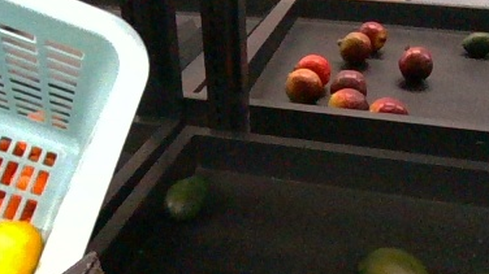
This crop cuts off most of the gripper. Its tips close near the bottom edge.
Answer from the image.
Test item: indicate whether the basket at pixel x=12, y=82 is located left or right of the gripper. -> left
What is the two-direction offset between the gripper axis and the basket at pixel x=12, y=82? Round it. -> 0.20m left; 0.08m down
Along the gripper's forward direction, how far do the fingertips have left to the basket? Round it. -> 0.29m
